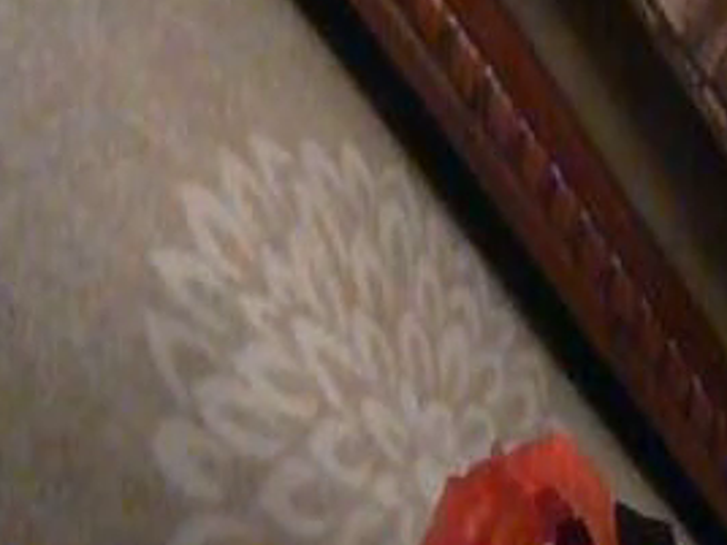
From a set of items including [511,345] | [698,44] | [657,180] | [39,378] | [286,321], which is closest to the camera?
[39,378]

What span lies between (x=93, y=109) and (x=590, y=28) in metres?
0.335

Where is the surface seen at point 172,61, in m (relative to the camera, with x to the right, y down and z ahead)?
(-0.120, -0.105, 0.620)

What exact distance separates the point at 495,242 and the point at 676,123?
230 mm

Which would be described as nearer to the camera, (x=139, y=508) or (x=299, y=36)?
(x=139, y=508)

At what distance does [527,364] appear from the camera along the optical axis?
0.800 metres

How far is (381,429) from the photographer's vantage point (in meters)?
0.624

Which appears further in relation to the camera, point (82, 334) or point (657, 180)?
point (657, 180)

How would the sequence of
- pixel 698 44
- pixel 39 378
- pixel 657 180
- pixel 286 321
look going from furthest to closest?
pixel 657 180
pixel 286 321
pixel 698 44
pixel 39 378

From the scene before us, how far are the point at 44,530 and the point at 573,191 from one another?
420mm

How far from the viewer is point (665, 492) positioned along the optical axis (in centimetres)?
90.0

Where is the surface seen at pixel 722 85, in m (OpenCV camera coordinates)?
(0.235, -0.093, 0.545)

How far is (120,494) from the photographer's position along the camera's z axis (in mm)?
475

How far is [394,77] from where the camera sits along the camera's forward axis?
81.3cm

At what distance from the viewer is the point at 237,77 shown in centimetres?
65.9

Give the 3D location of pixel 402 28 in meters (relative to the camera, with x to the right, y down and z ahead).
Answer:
(0.031, -0.136, 0.660)

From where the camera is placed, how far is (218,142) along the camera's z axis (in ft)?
2.033

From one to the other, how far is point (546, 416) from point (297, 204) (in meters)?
0.286

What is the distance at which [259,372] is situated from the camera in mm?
566

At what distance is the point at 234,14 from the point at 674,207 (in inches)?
14.06

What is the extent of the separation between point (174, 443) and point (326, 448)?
0.108 m

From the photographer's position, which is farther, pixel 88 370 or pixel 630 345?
pixel 630 345

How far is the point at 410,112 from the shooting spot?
0.809 meters
